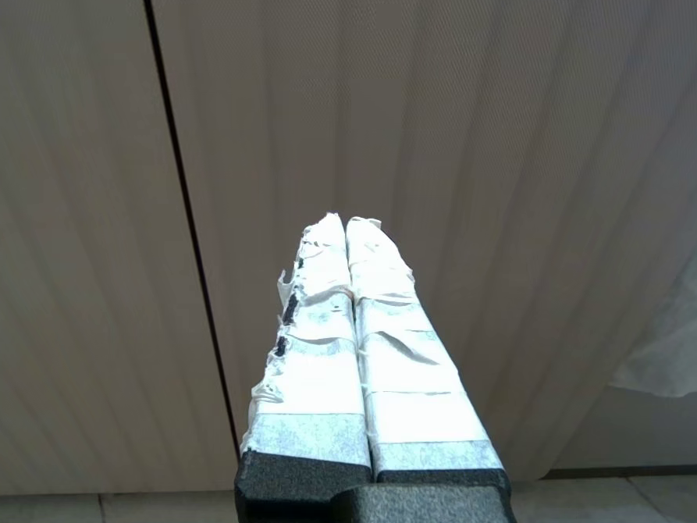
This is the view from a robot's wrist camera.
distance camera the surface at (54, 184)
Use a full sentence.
From where the picture was taken, the surface at (54, 184) is about 33.5 centimetres away.
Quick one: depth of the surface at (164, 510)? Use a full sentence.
The surface at (164, 510) lies at roughly 68.0 centimetres from the camera.
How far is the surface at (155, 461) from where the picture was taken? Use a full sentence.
The image puts the surface at (155, 461) at a depth of 61.0 centimetres.
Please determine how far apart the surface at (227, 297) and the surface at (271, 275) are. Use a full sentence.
The segment joining the surface at (227, 297) and the surface at (271, 275) has a length of 4.4 centimetres.
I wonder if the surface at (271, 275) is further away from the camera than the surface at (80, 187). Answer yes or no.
Yes
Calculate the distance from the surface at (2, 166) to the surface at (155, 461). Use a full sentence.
The distance of the surface at (2, 166) from the surface at (155, 461) is about 42.5 centimetres.
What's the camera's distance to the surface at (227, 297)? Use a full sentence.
The surface at (227, 297) has a depth from the camera of 42.3 centimetres.
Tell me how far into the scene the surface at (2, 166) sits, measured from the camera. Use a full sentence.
By my estimate, the surface at (2, 166) is 32.3 centimetres from the camera.
